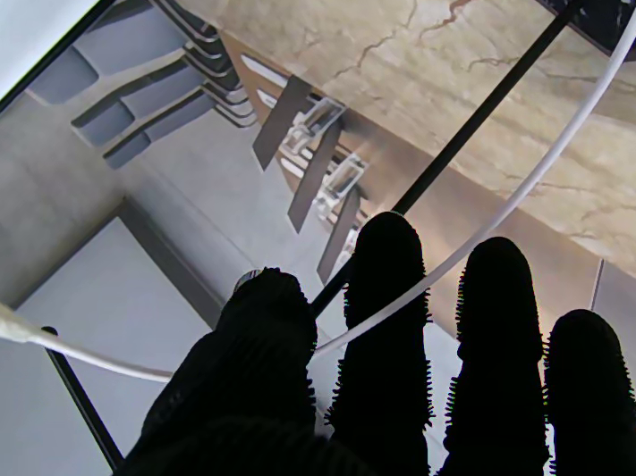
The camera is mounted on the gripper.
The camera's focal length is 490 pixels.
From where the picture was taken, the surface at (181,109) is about 32.4 inches away.
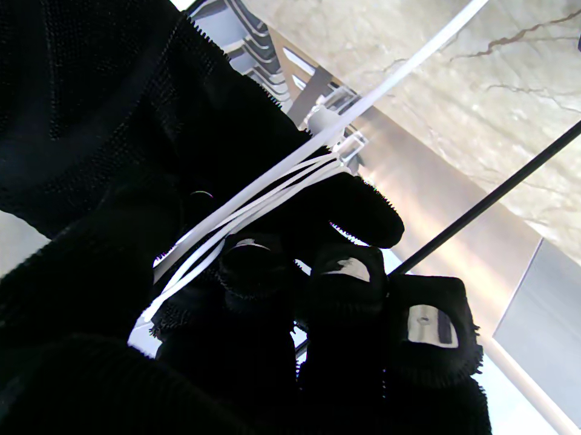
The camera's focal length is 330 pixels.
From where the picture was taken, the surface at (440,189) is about 19.5 inches away.
